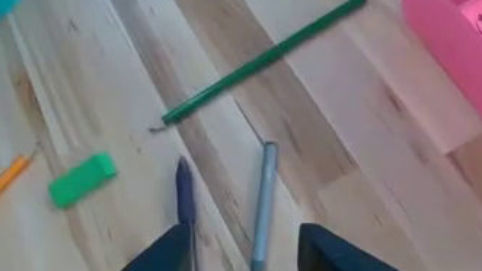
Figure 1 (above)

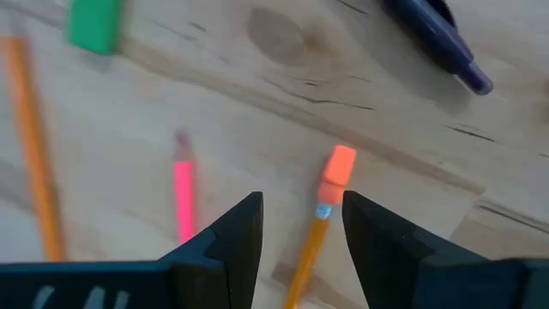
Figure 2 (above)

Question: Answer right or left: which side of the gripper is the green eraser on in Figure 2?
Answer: Left.

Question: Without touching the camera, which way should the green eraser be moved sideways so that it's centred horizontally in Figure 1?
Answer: Right.

